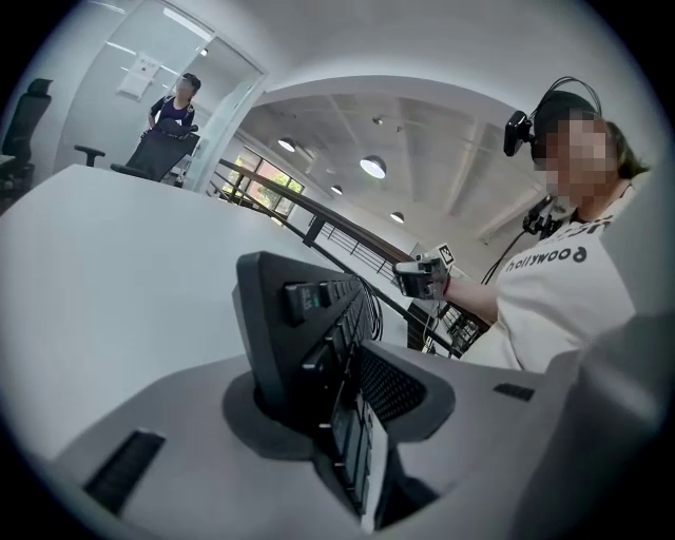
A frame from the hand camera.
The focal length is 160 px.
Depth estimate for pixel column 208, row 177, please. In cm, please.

172

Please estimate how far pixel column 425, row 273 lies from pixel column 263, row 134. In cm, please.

611

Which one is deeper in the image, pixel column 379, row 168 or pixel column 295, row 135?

pixel column 295, row 135

